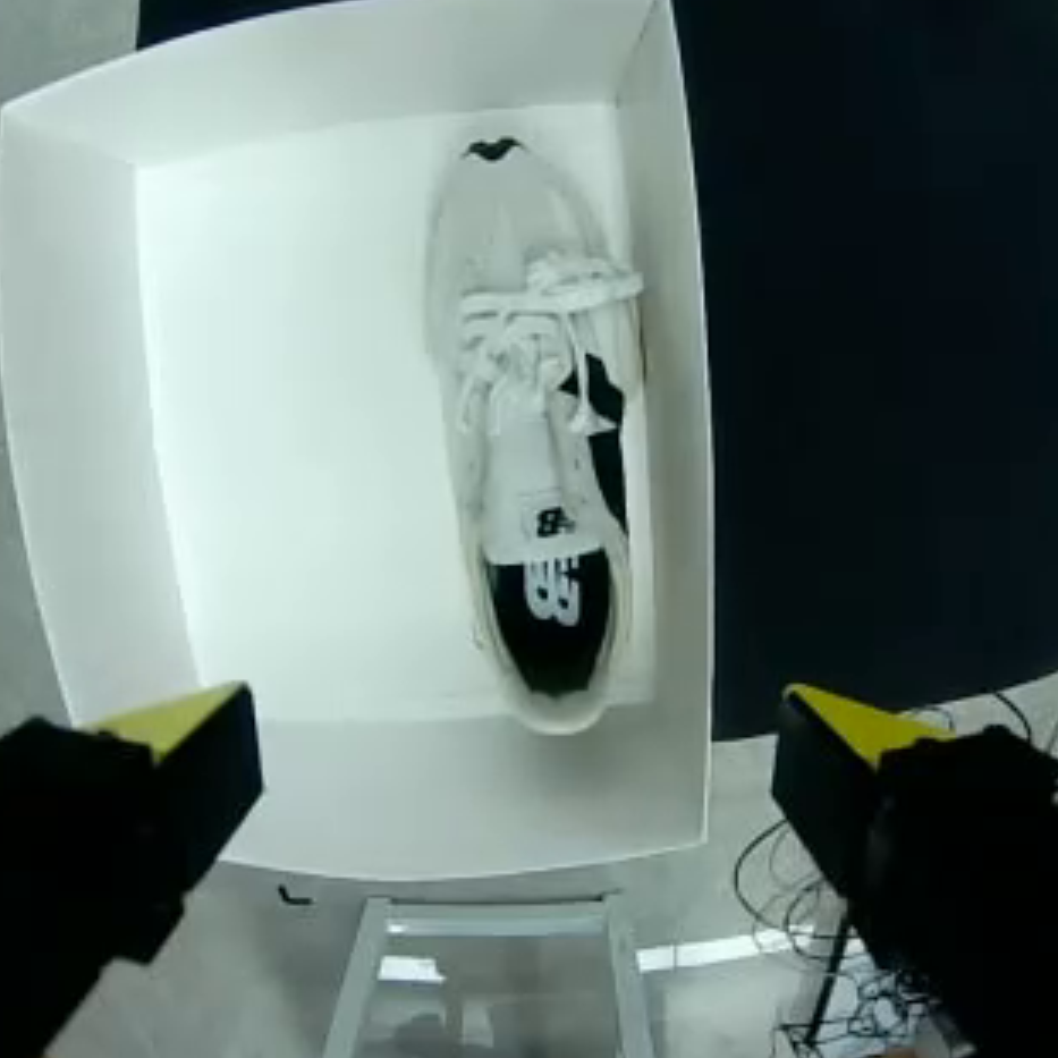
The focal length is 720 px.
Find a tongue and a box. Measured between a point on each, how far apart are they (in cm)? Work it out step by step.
Tongue: pixel (529, 529), depth ≈ 31.0 cm
Box: pixel (226, 413), depth ≈ 40.3 cm
Difference in the image plane ≈ 18.5 cm
Depth difference = 40.3 − 31.0 = 9.3 cm
Distance = √(difference in the image plane² + depth difference²) = √(18.5² + 9.3²) = 20.7 cm
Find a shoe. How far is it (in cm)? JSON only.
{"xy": [529, 294], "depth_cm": 32.0}
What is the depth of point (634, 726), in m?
0.399
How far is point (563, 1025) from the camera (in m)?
1.031
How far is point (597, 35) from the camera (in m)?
0.290
